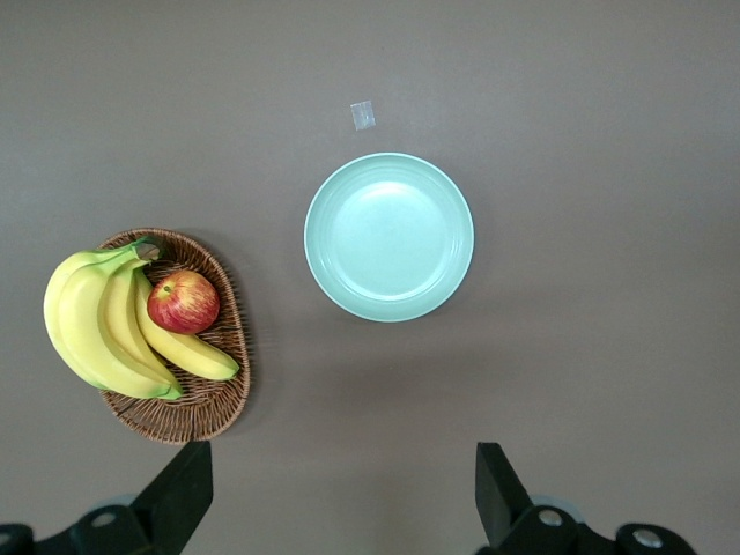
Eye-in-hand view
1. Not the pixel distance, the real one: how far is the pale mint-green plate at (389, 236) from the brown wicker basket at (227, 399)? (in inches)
11.6in
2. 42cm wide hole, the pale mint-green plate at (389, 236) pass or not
yes
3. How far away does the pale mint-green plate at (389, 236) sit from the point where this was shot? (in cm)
54.1cm
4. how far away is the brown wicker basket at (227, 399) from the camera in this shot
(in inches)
22.7in
